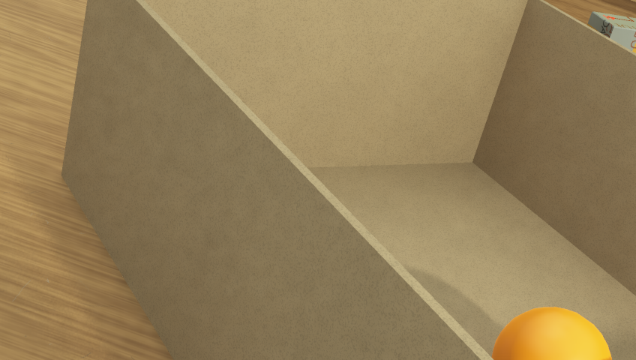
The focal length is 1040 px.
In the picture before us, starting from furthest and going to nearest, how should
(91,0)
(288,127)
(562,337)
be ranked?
(288,127) → (91,0) → (562,337)

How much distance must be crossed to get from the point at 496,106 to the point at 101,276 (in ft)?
1.41

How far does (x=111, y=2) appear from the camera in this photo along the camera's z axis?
678 mm

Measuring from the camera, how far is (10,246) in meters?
0.68

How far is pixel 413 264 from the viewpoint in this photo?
77.9 cm

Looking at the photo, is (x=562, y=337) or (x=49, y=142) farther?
(x=49, y=142)

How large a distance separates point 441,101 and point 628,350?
0.28 meters

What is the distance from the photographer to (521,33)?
36.17 inches

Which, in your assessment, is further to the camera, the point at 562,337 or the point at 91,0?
the point at 91,0

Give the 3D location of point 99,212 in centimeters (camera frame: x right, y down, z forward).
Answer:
(-14.9, 2.2, 71.0)

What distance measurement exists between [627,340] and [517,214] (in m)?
0.18

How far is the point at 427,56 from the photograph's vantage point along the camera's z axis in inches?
34.92

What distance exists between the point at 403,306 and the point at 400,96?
1.613 feet

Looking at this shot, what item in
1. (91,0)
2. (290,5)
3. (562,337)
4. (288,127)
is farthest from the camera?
(288,127)

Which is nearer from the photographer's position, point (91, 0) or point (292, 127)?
point (91, 0)

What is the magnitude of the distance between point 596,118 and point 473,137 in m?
0.14

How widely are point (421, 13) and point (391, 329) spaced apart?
479 millimetres

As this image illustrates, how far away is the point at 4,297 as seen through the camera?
0.63 metres

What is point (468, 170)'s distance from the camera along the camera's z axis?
96.1 centimetres

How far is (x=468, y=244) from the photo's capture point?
32.63 inches

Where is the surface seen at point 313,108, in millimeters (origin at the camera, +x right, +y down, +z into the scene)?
(-3, -59, 855)

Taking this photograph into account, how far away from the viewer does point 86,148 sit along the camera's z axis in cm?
72.7

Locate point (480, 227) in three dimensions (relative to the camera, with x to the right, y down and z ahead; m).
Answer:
(0.135, 0.039, 0.861)
